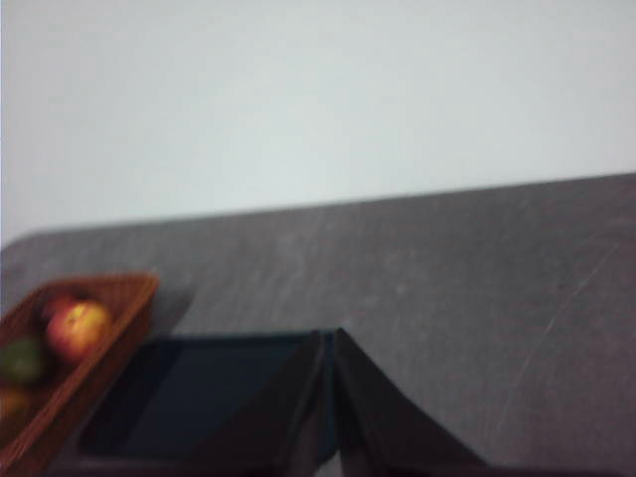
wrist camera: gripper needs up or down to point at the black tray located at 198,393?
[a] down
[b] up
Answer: a
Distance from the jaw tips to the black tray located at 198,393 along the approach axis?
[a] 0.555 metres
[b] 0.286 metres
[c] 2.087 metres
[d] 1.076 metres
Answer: b
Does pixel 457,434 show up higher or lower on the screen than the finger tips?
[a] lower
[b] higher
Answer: a
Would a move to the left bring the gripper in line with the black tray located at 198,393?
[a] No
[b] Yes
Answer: b
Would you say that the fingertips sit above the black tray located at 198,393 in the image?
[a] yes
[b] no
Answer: a
